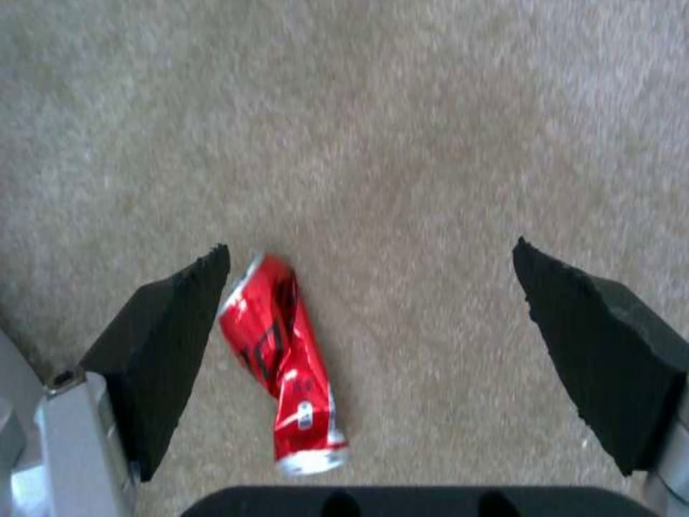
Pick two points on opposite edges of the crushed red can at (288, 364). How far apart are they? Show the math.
Real span ≈ 4.8 cm
Opposite edges: (252, 376), (319, 354)
Apparent span = √((319 − 252)² + (376 − 354)²) = 71 px
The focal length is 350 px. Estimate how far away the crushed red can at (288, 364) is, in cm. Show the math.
Depth = focal length × real span / apparent span = 350 × 4.8 / 71 = 23.7 cm
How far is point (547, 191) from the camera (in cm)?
25.8
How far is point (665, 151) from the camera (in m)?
0.248
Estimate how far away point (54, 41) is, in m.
0.313
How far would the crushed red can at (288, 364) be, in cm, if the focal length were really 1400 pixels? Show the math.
Depth = focal length × real span / apparent span = 1400 × 4.8 / 71 = 94.6 cm
